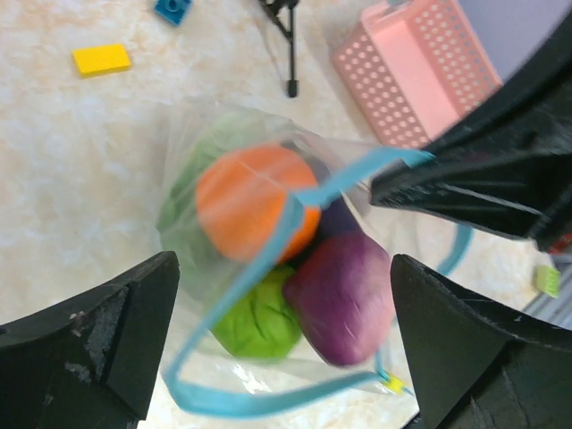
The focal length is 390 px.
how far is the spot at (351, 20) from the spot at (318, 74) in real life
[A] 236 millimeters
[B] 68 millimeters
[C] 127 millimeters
C
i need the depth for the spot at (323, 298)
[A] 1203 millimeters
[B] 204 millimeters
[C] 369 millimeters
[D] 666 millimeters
B
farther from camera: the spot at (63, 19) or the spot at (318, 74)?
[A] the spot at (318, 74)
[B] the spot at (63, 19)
A
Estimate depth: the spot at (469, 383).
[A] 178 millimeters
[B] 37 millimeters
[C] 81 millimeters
C
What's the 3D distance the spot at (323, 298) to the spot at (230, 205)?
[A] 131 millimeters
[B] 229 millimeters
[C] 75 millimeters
C
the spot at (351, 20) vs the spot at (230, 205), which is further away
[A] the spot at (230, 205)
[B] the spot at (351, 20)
B
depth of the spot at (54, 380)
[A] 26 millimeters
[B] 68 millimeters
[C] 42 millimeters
B
